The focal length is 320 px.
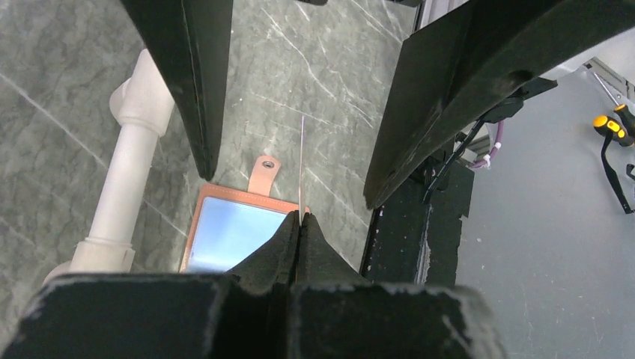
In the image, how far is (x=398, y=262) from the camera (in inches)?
13.95

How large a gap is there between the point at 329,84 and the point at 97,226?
270mm

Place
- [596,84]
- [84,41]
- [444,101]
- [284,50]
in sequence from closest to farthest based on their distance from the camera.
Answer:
[444,101], [84,41], [284,50], [596,84]

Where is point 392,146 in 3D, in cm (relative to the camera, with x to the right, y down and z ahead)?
(3.0, -1.4, 12.7)

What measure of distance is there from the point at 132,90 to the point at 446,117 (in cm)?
22.6

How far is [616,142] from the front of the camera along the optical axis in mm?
583

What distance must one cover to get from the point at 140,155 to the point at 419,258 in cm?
29.7

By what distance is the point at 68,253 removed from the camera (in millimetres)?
244

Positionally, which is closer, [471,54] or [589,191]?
[471,54]

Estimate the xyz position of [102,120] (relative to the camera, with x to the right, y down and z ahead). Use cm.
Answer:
(-18.3, -5.3, 27.5)

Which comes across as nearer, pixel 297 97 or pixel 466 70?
pixel 466 70

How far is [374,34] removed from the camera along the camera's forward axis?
0.423m

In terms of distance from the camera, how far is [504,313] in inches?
15.47

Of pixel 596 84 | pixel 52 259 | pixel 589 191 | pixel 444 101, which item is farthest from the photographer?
pixel 596 84

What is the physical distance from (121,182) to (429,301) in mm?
237

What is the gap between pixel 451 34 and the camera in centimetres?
9.6

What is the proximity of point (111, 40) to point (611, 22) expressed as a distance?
0.350 metres

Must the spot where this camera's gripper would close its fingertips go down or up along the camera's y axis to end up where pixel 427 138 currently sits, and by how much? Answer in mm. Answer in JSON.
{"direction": "up", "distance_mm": 32}

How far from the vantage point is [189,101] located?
0.101 metres

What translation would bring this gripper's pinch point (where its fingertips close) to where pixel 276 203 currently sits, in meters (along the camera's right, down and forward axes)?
(-0.032, 0.004, 0.159)

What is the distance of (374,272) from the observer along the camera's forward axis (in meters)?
0.340

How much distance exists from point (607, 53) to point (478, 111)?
841 millimetres

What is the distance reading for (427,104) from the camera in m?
0.105

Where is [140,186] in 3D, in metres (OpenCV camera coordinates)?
(-0.125, 0.004, 0.228)

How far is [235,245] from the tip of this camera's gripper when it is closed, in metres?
0.151

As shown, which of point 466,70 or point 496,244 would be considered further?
point 496,244

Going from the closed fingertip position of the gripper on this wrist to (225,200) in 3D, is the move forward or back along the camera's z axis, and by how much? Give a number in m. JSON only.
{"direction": "forward", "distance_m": 0.138}
